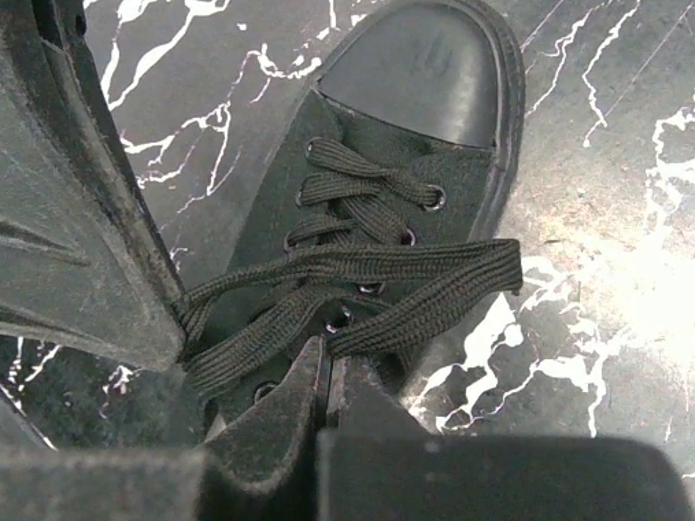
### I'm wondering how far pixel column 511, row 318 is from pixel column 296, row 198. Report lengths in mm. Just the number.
93

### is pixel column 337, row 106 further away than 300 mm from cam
No.

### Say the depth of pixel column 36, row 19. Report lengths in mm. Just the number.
120

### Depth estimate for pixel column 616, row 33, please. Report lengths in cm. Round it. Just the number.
22

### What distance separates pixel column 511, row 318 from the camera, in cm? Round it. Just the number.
22

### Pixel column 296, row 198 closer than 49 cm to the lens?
Yes.

